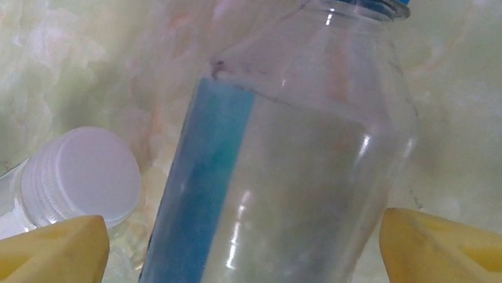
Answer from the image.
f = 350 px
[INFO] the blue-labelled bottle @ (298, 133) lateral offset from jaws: 1 centimeter right
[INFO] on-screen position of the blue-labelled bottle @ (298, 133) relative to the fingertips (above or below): above
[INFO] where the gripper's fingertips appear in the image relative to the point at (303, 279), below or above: above
